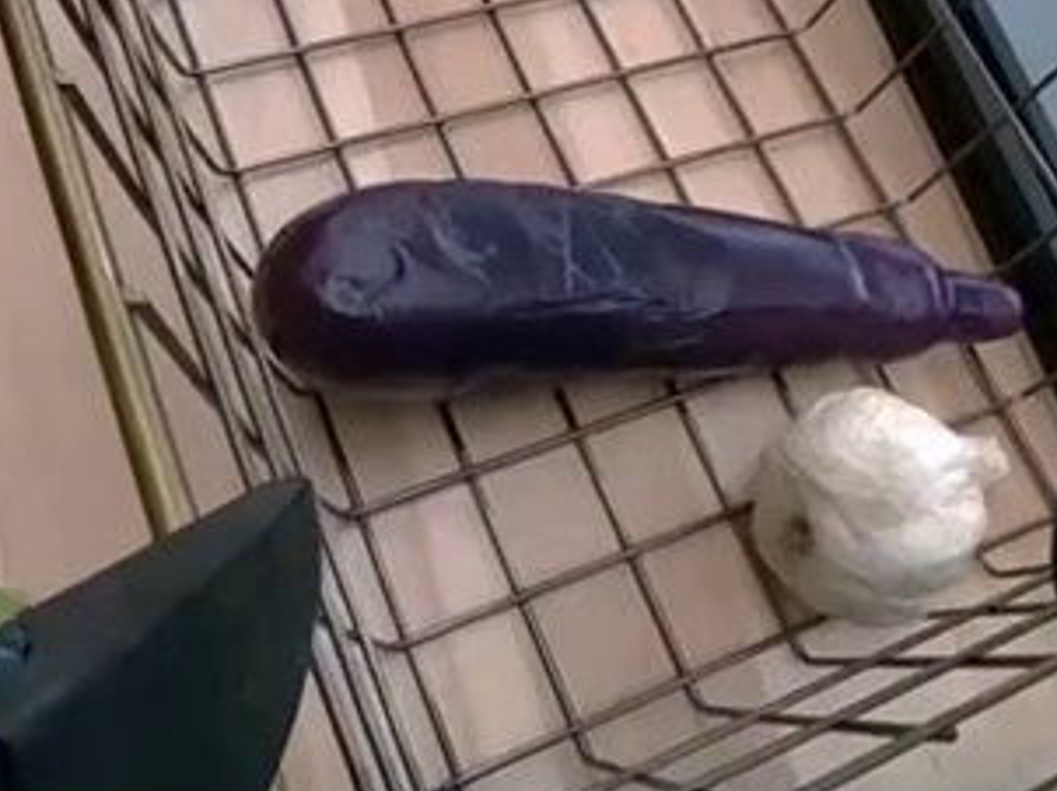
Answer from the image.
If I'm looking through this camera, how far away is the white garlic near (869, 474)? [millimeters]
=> 217 mm
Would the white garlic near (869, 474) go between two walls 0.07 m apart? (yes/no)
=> yes
